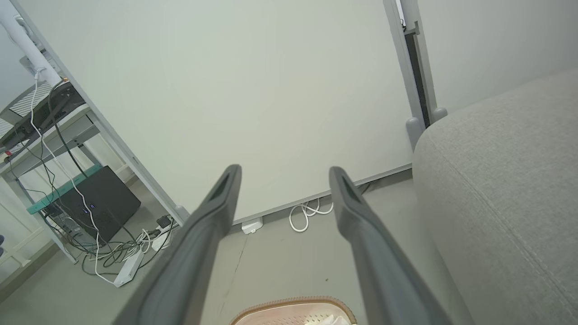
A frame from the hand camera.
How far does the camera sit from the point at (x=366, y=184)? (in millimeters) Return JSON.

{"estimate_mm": 904}

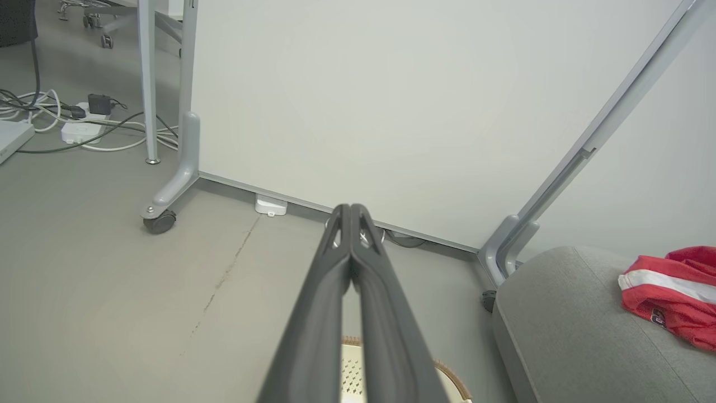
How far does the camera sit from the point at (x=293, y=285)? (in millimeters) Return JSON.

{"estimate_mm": 669}

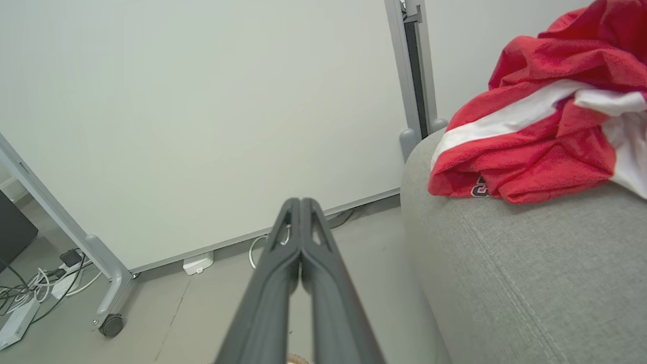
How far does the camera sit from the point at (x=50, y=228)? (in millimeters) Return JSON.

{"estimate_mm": 1741}

